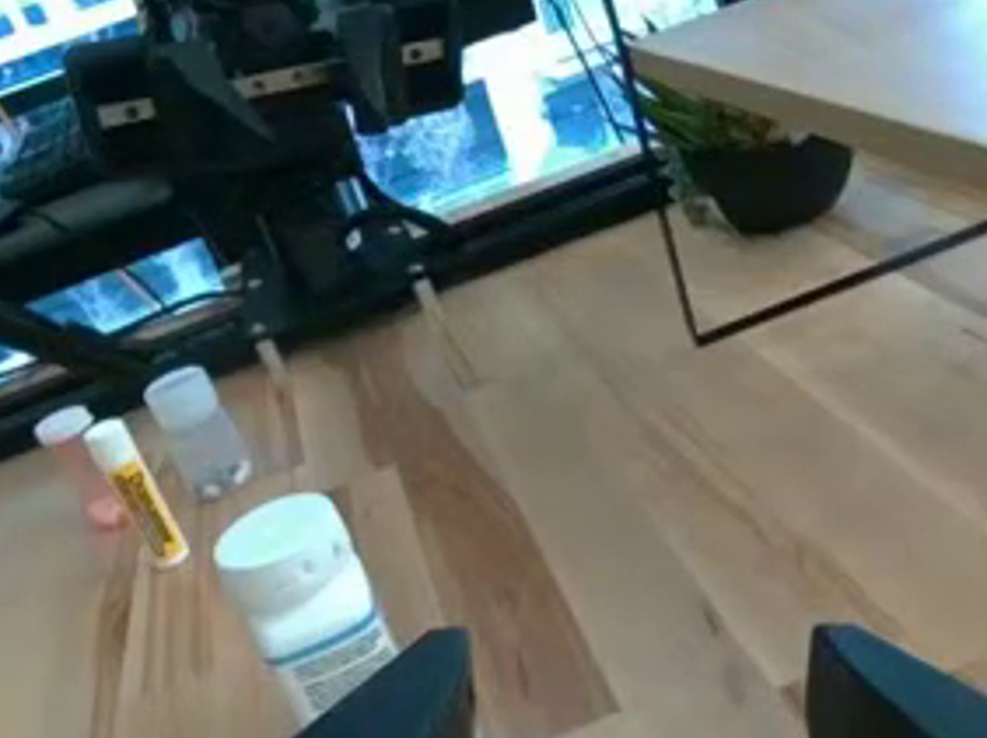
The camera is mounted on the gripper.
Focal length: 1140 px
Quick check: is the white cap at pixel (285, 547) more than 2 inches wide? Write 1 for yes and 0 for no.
0
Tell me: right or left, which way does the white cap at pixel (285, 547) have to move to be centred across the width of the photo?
Right
